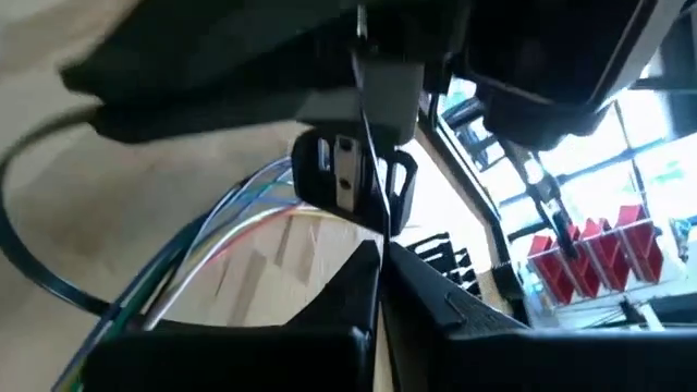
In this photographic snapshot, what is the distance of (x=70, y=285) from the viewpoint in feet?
0.380

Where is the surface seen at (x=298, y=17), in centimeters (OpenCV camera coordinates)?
(-1.0, -3.4, 6.8)

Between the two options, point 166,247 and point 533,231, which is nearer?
point 166,247

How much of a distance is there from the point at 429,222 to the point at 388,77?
1.133 ft

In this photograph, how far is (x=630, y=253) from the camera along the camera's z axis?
3243 millimetres

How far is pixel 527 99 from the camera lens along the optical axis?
11.0 centimetres

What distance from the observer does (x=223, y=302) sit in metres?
0.160

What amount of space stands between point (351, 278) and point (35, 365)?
0.100 meters

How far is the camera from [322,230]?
243 mm

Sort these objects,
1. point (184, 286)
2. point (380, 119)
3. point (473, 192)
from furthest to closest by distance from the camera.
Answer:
point (473, 192) > point (184, 286) > point (380, 119)

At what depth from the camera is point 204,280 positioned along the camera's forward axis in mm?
156

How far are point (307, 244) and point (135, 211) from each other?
0.104m

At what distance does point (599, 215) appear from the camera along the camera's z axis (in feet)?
10.982

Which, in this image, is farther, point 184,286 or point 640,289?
point 640,289

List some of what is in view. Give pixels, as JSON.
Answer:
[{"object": "cables", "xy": [218, 245]}]

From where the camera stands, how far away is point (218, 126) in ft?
0.227

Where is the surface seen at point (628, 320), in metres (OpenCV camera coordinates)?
(2.363, 1.051, 2.943)
